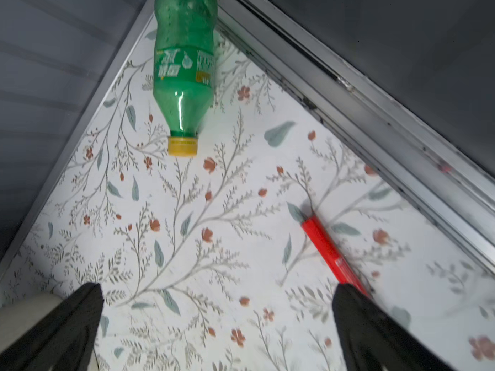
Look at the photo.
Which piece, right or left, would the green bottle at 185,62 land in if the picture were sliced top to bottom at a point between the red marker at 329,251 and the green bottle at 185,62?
left
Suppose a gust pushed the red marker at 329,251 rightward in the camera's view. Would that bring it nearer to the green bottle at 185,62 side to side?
no
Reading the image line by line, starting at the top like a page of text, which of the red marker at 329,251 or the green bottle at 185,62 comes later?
the red marker
